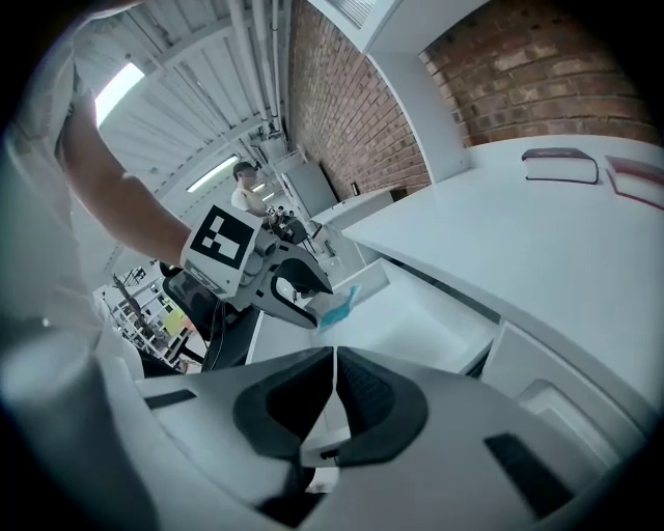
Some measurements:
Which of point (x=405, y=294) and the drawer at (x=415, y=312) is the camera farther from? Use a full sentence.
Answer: Between point (x=405, y=294) and the drawer at (x=415, y=312), the greater distance from the camera belongs to point (x=405, y=294).
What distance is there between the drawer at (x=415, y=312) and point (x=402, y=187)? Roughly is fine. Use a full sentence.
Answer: Going straight from the drawer at (x=415, y=312) to point (x=402, y=187) covers 997mm.
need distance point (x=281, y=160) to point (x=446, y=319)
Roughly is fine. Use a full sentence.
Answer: In the real scene, point (x=281, y=160) and point (x=446, y=319) are separated by 3321mm, point to point.
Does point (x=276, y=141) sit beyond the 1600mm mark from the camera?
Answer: Yep
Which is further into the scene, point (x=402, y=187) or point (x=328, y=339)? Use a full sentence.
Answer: Measured from the camera, the farther of point (x=402, y=187) and point (x=328, y=339) is point (x=402, y=187).
